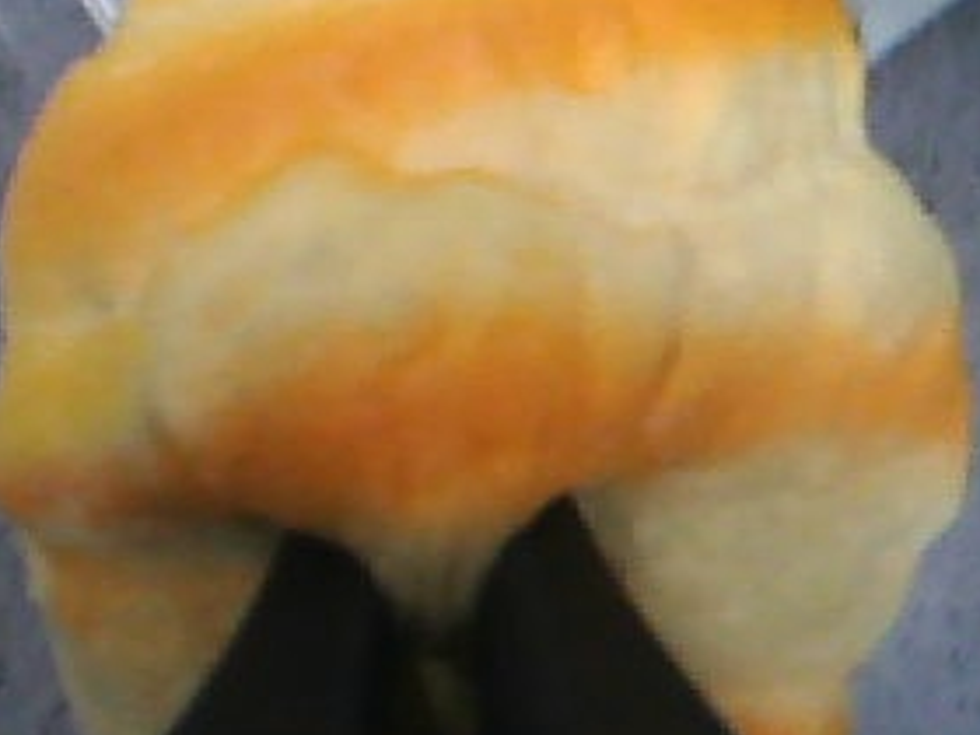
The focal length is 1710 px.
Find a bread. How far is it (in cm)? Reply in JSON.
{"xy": [456, 201], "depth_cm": 10.5}
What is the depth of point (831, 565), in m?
0.116
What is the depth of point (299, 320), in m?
0.102
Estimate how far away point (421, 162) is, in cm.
10.6
